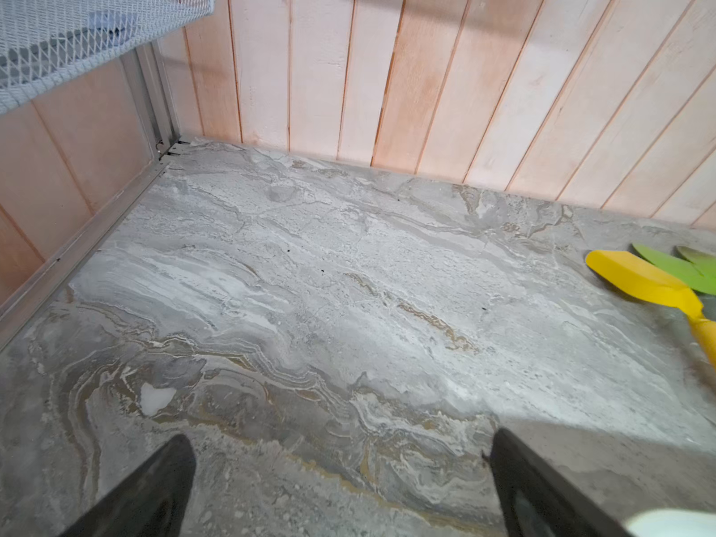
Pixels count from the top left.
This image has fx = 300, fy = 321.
Input: how far the shovel at x=649, y=284 from gripper fingers
(Unit: millimetres) Return JSON.
Output: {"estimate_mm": 332}
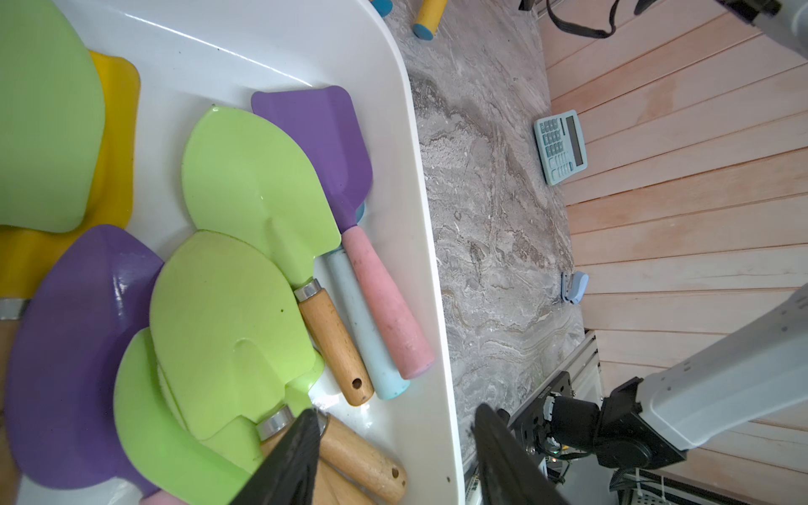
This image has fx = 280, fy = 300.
Input: how far the wooden handle at x=321, y=318 from gripper fingers
(Unit: millimetres) Return JSON.
Output: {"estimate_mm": 101}
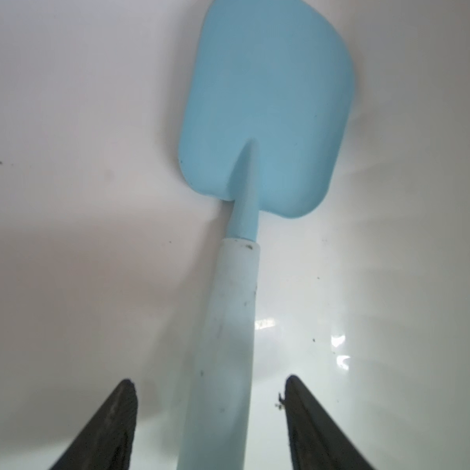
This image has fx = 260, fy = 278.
Input: how far the pale blue plastic shovel from gripper fingers
(Unit: millimetres) Return JSON.
Output: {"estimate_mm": 110}
